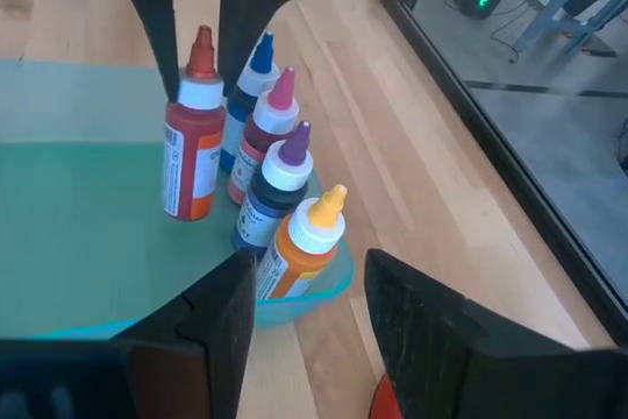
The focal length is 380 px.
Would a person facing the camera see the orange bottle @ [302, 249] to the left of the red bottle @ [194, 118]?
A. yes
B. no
A.
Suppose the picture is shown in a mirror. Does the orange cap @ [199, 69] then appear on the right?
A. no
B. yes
B.
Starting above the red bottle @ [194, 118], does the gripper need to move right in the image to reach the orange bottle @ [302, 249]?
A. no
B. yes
B.
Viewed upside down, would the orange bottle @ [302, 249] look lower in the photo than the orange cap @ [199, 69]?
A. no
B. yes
A.
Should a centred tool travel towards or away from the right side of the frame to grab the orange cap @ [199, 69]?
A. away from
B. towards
A.
